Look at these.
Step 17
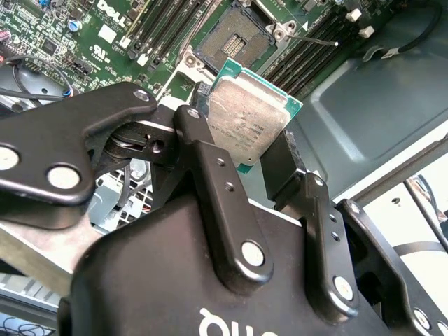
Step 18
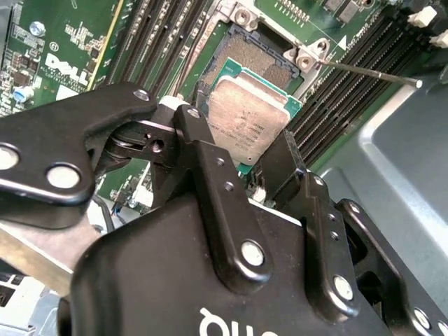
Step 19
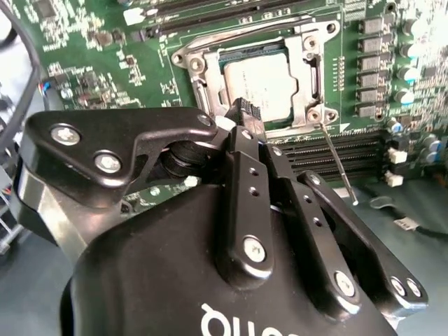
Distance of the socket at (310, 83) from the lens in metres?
0.18 metres.

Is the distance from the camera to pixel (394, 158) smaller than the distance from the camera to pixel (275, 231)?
No.

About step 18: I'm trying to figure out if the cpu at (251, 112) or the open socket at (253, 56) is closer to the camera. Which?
The cpu.

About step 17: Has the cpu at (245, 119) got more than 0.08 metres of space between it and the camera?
Yes.

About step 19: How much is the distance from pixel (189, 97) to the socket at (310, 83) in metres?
0.08 metres.

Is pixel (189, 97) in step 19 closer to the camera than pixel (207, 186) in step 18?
No.

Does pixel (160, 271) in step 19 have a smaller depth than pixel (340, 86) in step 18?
Yes.

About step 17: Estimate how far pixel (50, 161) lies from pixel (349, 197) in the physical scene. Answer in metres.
0.17 metres.

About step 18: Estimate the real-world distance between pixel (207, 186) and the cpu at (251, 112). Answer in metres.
0.08 metres.

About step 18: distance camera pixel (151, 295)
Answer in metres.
0.05 metres.

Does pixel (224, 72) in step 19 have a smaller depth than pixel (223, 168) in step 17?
No.

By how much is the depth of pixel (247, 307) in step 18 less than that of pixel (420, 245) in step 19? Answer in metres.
0.11 metres.

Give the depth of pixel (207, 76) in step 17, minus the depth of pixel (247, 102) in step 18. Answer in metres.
0.13 metres.

